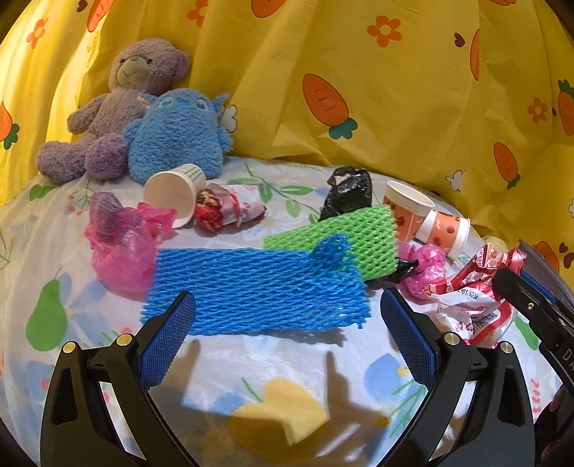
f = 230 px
(1) Note to self: check how much farther the blue plush toy at pixel (178, 136) is from the camera than the black bag at pixel (348, 193).
Solution: ~0.098 meters
(2) What is the direct line distance between the red wrapper at pixel (224, 211) and the tipped white cup at pixel (175, 194)?
Solution: ~0.059 meters
(3) Which object has the greater depth, the red wrapper at pixel (224, 211) or the purple teddy bear at pixel (115, 110)?
Solution: The purple teddy bear
(4) What distance separates the spot at pixel (232, 300) from the camera?
Solution: ~0.165 meters
(5) Estimate how far from the lens the pink bag at pixel (122, 245) is.
Solution: ~0.141 meters
(6) Measure the purple teddy bear at pixel (115, 110) to the spot at pixel (159, 140), straight line.
Solution: ~0.193 meters
(7) how about the spot at pixel (239, 366), is it farther than 0.3 meters from the camera
Solution: No
(8) Is the spot at pixel (383, 252) further back in the scene than the tipped white cup at pixel (175, 194)?
Solution: No
